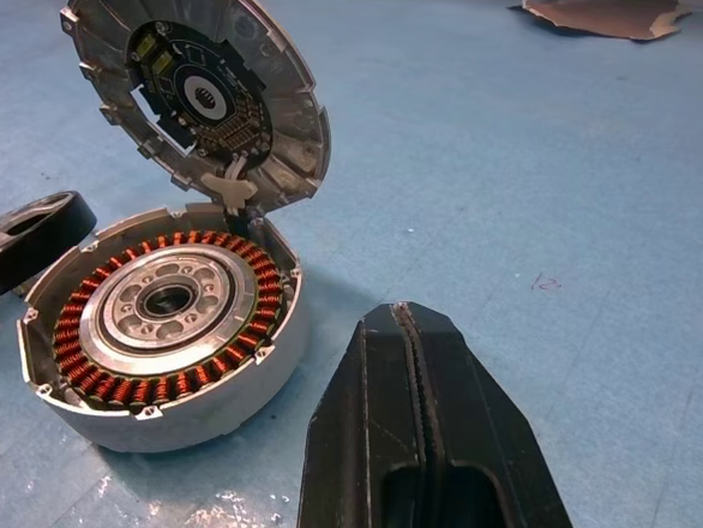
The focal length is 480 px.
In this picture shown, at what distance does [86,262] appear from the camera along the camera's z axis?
18.5 centimetres

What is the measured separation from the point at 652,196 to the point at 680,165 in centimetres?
3.6

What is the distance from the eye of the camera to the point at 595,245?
217 mm

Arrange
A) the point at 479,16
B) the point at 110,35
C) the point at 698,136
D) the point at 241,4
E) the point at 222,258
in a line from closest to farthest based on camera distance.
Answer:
the point at 241,4 → the point at 110,35 → the point at 222,258 → the point at 698,136 → the point at 479,16

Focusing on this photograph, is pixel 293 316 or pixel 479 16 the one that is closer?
pixel 293 316

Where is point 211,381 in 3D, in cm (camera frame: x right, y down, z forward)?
(-4.5, 3.7, 15.0)

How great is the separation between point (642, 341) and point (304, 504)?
6.67 inches

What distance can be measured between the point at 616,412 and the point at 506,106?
0.703 ft

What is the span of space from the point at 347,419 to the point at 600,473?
0.397 ft

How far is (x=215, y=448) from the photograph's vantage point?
16.1 centimetres

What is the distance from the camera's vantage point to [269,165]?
0.551 ft

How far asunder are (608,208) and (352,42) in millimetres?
262

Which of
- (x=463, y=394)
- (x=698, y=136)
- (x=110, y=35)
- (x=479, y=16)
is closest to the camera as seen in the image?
(x=463, y=394)

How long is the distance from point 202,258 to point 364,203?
97 millimetres

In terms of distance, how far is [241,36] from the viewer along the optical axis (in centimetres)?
12.9

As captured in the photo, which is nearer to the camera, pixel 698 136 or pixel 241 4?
pixel 241 4

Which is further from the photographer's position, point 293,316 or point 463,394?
point 293,316

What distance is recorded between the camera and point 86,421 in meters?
0.135

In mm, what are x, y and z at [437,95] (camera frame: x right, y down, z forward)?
(59, -116, 326)

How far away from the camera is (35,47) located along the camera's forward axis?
441mm

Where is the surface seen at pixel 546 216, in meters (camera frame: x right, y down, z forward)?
(0.095, -0.023, 0.233)

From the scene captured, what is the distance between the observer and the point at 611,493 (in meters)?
0.144

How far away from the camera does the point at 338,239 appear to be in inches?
9.07
